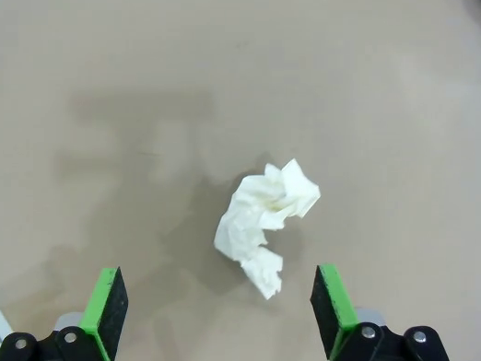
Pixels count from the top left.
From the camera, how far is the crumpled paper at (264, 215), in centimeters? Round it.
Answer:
17 cm
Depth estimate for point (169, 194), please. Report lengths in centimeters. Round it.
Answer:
19 cm
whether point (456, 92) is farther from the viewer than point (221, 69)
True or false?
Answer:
true
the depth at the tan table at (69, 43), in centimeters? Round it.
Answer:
16 cm
